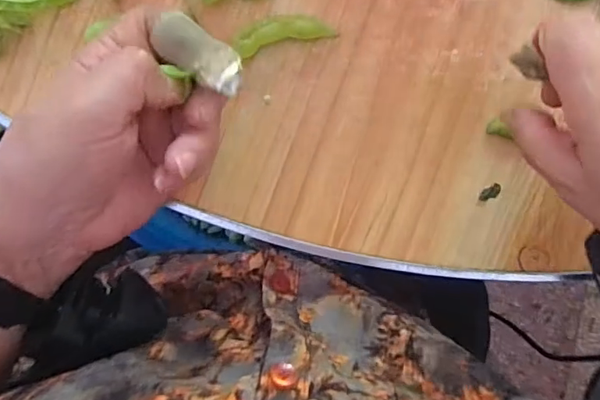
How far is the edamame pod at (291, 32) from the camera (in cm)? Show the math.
Opposite edges: (233, 46), (323, 22)
Actual size ≈ 5.2 cm
Apparent size = √((323 - 233)² + (46 - 22)²) = 93 px
Focal length ≈ 510 px
Distance from the camera = focal length · actual size / apparent size = 510 · 5.2 / 93 = 28.5 cm
